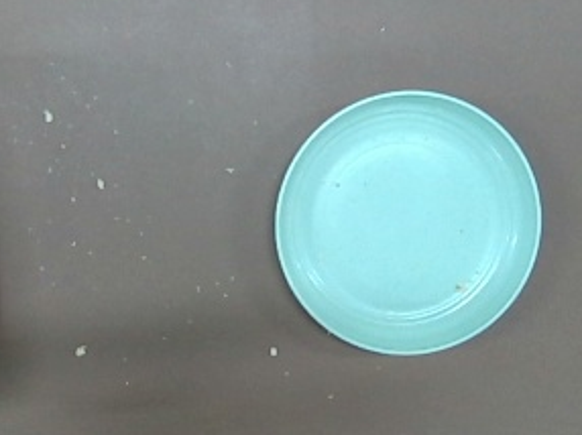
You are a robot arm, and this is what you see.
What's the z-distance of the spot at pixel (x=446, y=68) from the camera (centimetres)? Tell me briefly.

Depth: 61.0 cm.

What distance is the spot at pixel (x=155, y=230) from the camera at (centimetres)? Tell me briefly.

60.0 cm or so.

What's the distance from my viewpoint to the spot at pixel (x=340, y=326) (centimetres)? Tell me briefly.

60.8 cm, roughly.

